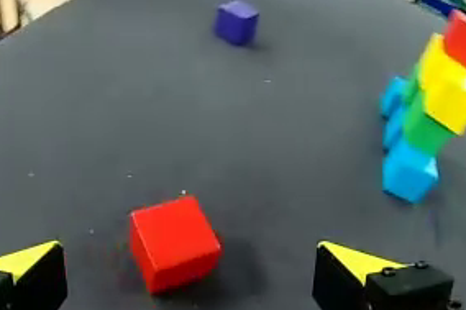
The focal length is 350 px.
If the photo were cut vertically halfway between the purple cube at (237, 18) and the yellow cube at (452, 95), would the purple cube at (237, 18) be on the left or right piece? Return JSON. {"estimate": "left"}
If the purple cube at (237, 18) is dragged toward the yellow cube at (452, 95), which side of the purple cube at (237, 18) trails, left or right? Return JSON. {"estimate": "left"}
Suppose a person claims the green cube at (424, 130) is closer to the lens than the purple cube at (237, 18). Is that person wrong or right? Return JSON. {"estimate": "right"}
